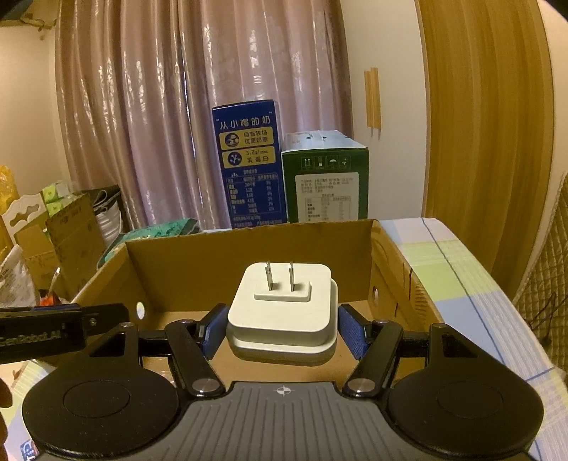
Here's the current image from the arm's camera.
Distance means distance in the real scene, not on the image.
### distance from the spot at column 67, row 171 to the spot at column 282, row 248? Tell me briefly.
Roughly 185.7 cm in a straight line.

### Is the spot at column 67, row 171 further away from the camera than the spot at column 372, row 259? Write 1 for yes and 0 for no.
1

### Work out whether the spot at column 329, row 129 or the spot at column 282, row 248 is the more distant one. Answer in a sentence.
The more distant is the spot at column 329, row 129.

### please estimate depth for the spot at column 279, row 155
Tell me briefly.
35.9 cm.

### depth check: the spot at column 432, row 264 vs the spot at column 254, row 88, which is farther
Answer in a sentence.
My answer is the spot at column 254, row 88.

